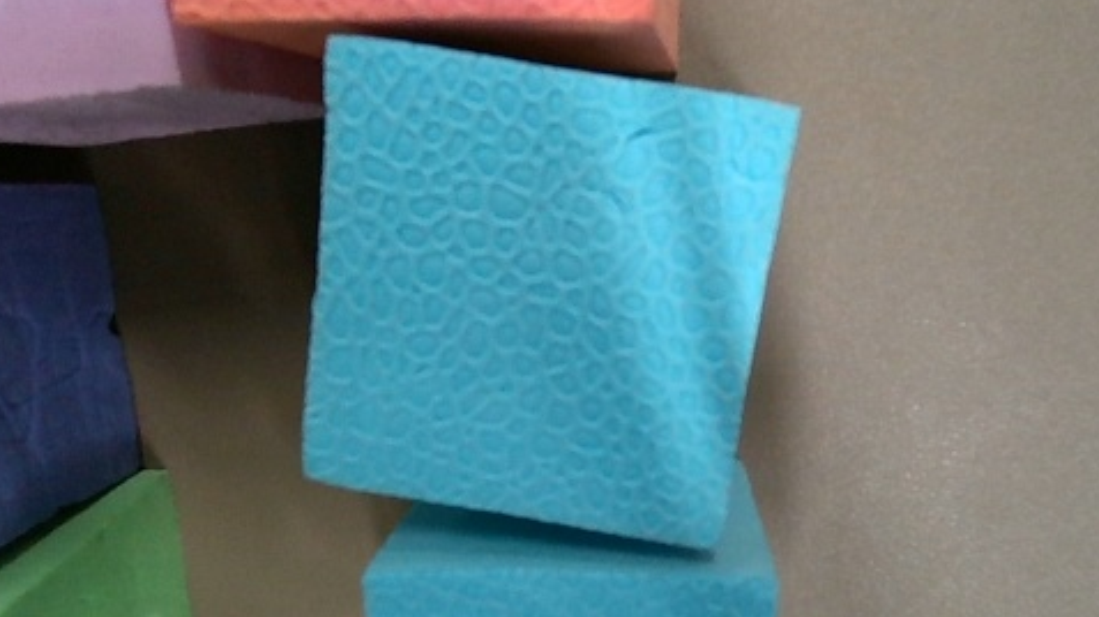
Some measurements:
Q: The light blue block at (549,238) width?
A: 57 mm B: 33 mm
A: A
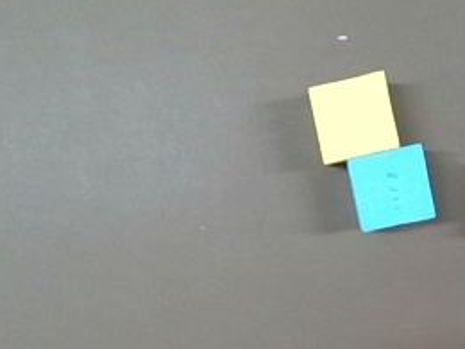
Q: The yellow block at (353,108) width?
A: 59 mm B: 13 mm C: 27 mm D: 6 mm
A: A
